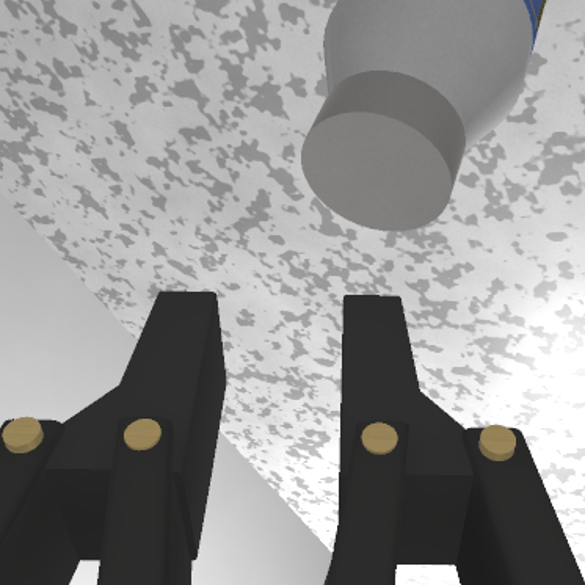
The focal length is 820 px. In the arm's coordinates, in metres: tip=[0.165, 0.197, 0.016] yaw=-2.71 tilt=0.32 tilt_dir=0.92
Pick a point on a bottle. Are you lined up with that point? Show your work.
Bottle: at (433, 39)
Going straight down, the gripper lands at: (351, 183)
Gap right in the picture ≈ 0.009 m
Gap up in the picture ≈ 0.020 m
Picture right, in the arm's axes = (cos(yaw), sin(yaw)) = (cos(-2.71), sin(-2.71)) = (-0.908, -0.418)
Picture up, in the arm's axes = (-sin(yaw), cos(yaw)) = (0.418, -0.908)
Move = gap right * picture right + gap up * picture up = 0.009 * (-0.908, -0.418) + 0.020 * (0.418, -0.908) = (0.000, -0.022) m
Target = tip + move = (0.165, 0.197) + (0.000, -0.022) = (0.165, 0.175) m
Distance to move = sqrt(0.000^2 + (-0.022)^2) = 0.022 m
Lined up (within 0.02 m)? 0.022 >= 0.02, so no
